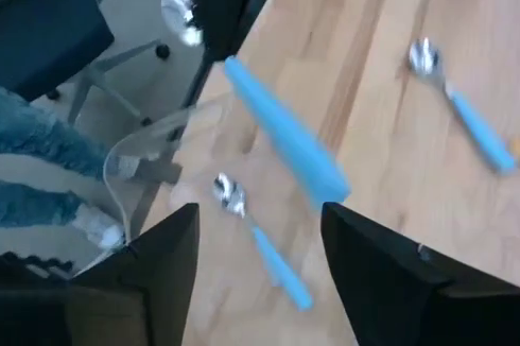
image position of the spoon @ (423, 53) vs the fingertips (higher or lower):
higher
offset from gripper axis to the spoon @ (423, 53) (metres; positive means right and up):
(0.198, 0.032)
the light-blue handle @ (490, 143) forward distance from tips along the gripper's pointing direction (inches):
7.9
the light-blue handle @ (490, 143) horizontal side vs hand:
right
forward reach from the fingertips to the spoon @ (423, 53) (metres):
0.281
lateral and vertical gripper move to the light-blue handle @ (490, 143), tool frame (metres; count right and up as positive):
(0.232, -0.042)
